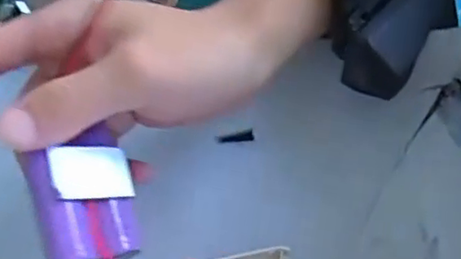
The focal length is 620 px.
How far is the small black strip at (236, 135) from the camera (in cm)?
32.5
